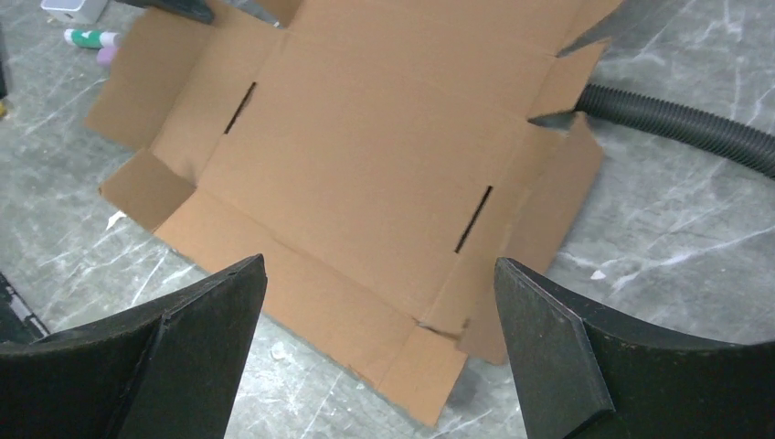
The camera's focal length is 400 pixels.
the black ribbed hose near (665, 119) side relative to gripper (left/right): right
the box near (345, 155) sideways distance from gripper (millimetres; count right as positive): -39
viewer distance to the black ribbed hose near (665, 119) (millimetres): 299
